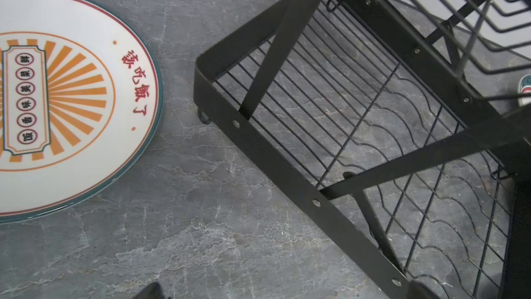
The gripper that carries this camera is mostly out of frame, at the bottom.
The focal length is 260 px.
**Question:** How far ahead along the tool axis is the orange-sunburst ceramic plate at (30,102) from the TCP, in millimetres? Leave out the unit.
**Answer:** 157

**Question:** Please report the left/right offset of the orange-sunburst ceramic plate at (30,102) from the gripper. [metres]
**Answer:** left 0.218

